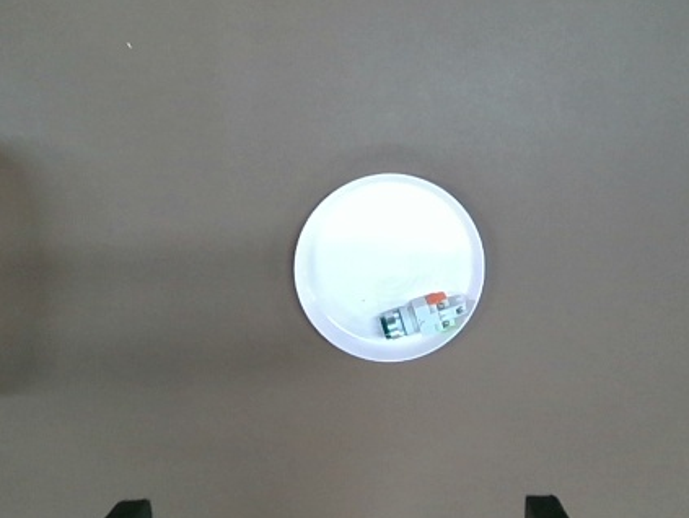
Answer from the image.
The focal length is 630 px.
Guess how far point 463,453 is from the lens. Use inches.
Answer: Point 463,453 sits about 26.0 in away.
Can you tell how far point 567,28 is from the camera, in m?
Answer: It's 0.595 m away.
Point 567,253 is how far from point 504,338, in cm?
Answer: It comes to 10.8 cm.
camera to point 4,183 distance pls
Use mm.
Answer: The depth is 627 mm.
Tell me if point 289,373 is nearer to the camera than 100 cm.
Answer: Yes.
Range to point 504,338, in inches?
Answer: Depth: 25.2 in.
